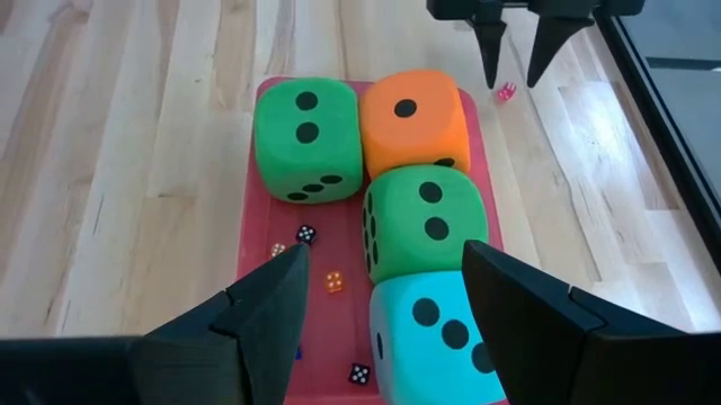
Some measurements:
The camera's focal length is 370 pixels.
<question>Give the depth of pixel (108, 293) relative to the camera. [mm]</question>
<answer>~282 millimeters.</answer>
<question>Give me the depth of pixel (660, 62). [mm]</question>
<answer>~1773 millimeters.</answer>
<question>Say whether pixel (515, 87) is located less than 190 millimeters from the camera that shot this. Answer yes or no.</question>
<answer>No.</answer>
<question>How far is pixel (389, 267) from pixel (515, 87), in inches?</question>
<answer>~11.7 inches.</answer>
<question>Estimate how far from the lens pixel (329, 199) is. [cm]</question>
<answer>~31.6 centimeters.</answer>
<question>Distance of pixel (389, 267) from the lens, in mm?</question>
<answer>~247 millimeters.</answer>
